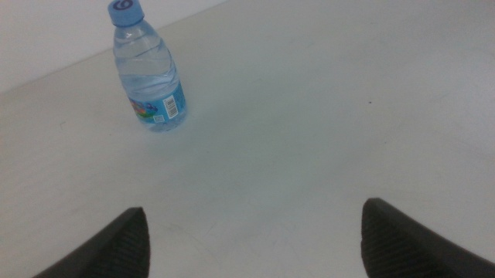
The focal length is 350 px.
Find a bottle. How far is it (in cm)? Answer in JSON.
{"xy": [148, 69], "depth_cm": 38.8}
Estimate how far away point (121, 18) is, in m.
0.349
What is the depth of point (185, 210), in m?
0.386
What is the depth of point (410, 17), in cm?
58.5
